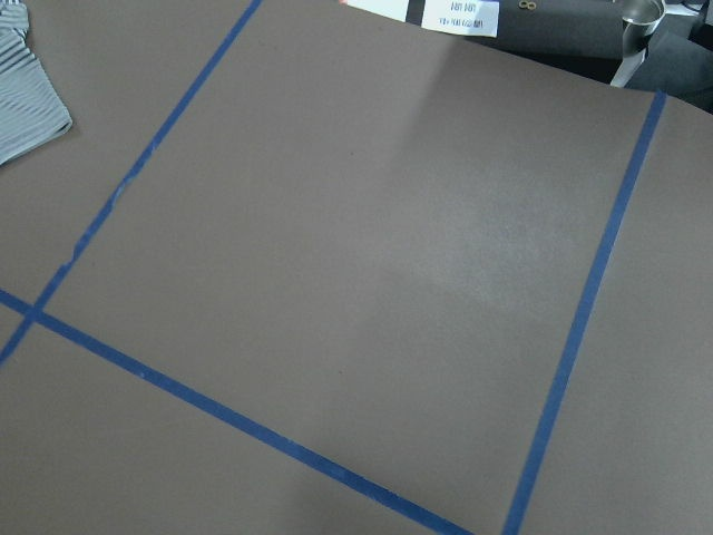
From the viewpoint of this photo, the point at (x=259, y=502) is 36.0 cm away.
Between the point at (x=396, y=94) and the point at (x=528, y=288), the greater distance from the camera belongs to the point at (x=396, y=94).
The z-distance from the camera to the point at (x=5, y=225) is 45.7 cm.
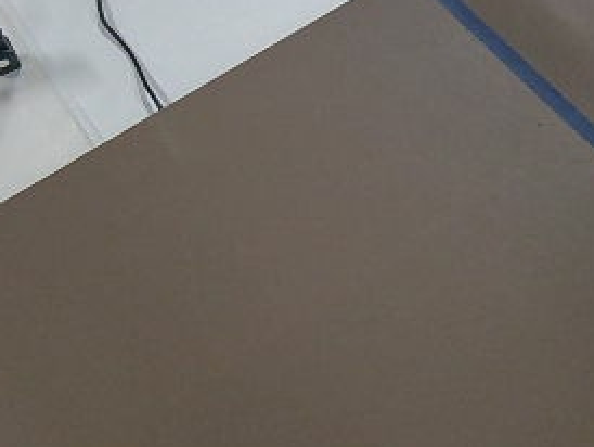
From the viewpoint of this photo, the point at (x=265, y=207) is 55.6 cm away.
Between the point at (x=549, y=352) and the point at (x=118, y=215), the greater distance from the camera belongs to the point at (x=118, y=215).
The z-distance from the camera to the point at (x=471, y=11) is 60.8 cm.
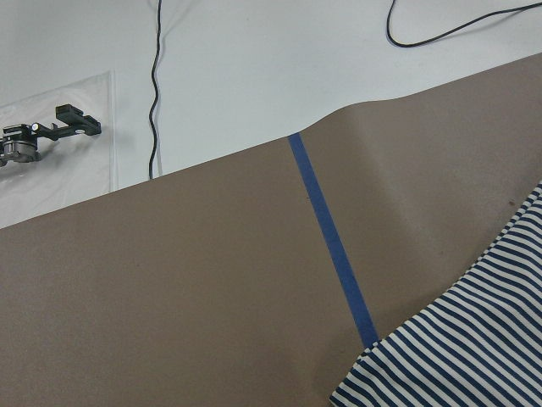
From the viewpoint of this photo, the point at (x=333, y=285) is 26.1 cm away.
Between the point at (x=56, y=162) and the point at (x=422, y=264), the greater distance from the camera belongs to the point at (x=56, y=162).
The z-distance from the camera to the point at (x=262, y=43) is 55.4 cm.
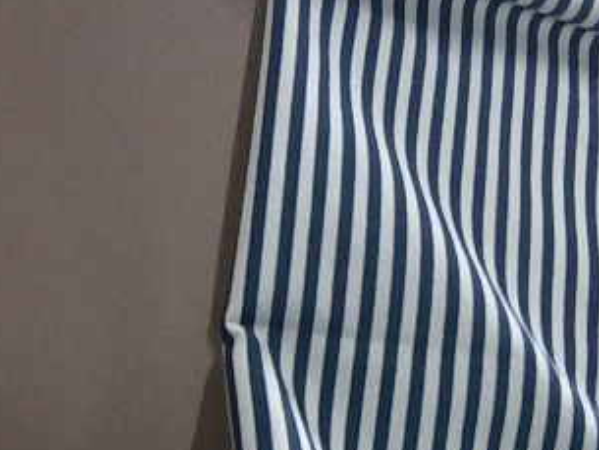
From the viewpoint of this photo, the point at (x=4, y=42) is 19.6 cm away.
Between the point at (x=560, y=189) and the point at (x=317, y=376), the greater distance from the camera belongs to the point at (x=560, y=189).
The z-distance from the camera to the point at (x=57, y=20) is 20.0 cm.
